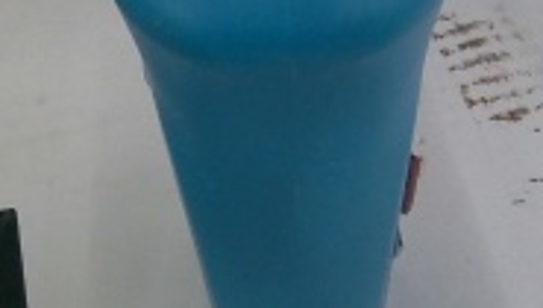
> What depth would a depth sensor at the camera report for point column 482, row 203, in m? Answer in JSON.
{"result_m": 0.243}
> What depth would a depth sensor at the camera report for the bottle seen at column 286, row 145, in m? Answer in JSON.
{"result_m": 0.089}
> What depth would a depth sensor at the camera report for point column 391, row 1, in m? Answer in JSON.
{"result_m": 0.076}
